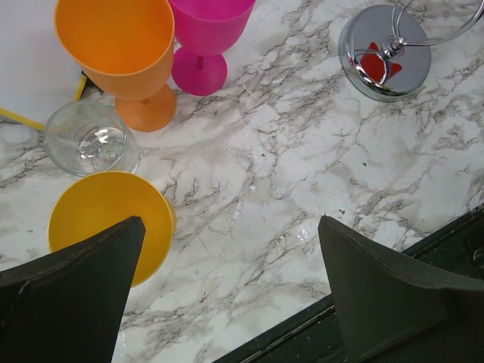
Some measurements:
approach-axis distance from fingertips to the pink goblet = 17.2 centimeters
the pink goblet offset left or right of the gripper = left by 2.2 centimeters
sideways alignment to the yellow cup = left by 10.1 centimeters
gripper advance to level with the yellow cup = 5.7 centimeters
